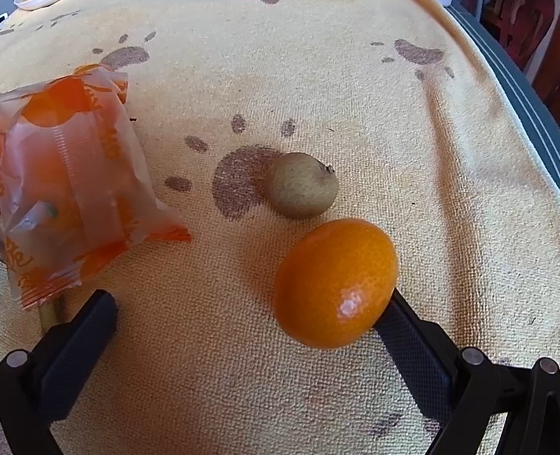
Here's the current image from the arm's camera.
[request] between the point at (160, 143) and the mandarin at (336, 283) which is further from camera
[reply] point at (160, 143)
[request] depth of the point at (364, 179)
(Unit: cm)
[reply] 14.4
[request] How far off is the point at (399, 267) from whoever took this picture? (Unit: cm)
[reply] 12.3
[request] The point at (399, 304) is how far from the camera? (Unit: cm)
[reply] 9.5
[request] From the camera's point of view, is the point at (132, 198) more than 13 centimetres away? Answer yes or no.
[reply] No.
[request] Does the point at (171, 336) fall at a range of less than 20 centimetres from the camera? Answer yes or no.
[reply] Yes.
